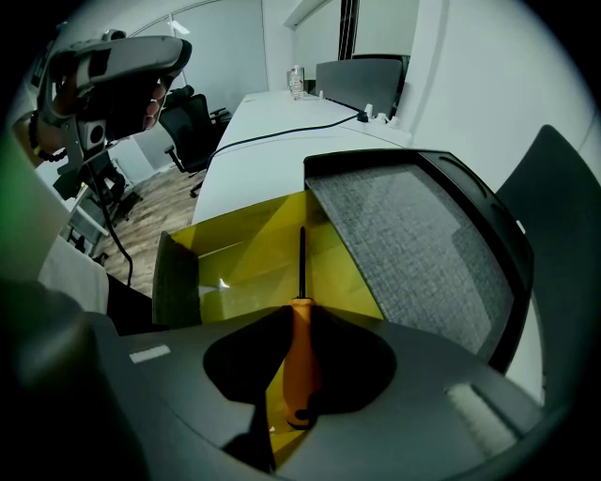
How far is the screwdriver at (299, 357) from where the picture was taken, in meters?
I'd estimate 0.093 m.
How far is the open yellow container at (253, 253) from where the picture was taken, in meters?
I'd estimate 0.144 m.
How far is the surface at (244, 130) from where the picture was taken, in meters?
I'd estimate 0.367 m.
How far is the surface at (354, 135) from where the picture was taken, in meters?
I'd estimate 0.326 m.
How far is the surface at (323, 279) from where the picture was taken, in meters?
I'd estimate 0.130 m.
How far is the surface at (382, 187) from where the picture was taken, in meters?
I'd estimate 0.111 m.
